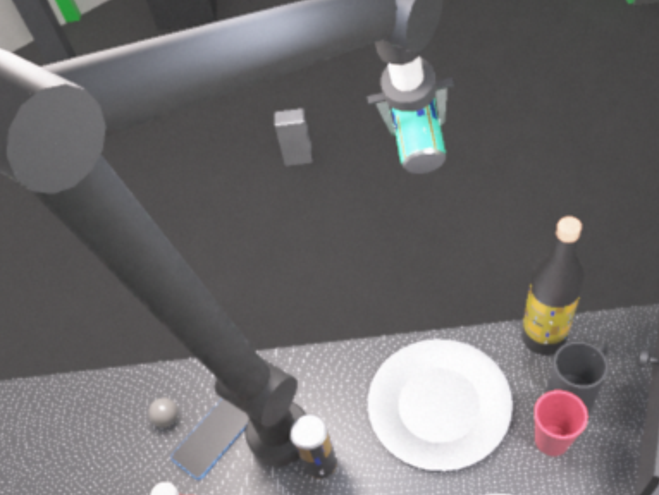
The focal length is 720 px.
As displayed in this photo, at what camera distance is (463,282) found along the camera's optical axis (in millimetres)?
2306

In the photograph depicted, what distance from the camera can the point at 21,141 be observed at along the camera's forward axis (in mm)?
496

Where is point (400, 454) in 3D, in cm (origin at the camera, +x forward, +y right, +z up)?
(110.0, 11.1, -32.6)

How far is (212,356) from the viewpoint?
0.84 meters

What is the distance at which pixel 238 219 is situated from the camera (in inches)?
102.38

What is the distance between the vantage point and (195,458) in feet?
3.77

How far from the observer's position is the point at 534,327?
44.79 inches

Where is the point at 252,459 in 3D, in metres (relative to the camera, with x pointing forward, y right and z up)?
(1.144, -0.125, -0.344)

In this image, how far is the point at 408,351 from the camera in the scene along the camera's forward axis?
1.21m

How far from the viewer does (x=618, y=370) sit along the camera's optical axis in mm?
1152

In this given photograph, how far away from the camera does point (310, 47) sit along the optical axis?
0.72 meters
